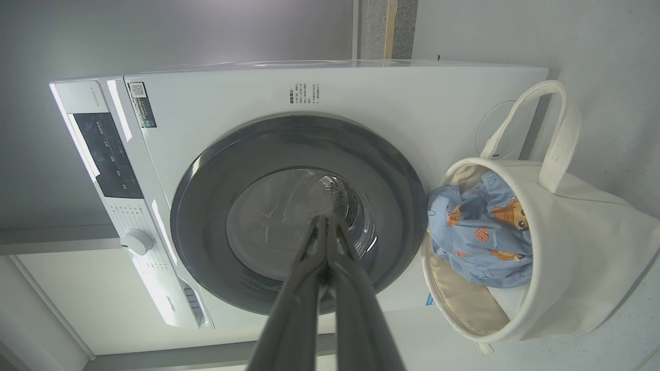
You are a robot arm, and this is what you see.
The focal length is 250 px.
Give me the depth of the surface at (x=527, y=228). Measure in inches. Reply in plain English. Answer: Relative to the camera, the surface at (x=527, y=228) sits at a depth of 13.0 inches.
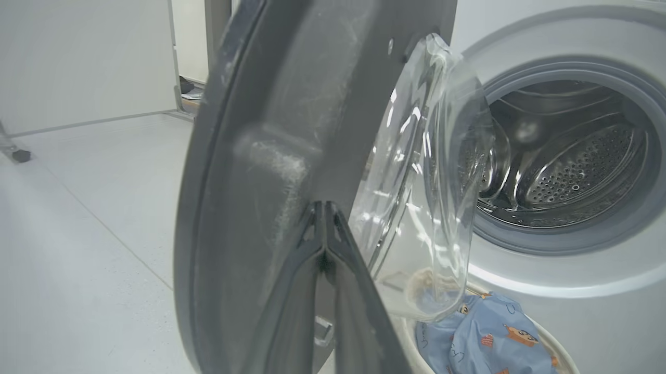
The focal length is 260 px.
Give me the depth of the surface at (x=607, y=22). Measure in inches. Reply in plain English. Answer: Relative to the camera, the surface at (x=607, y=22) sits at a depth of 12.0 inches.
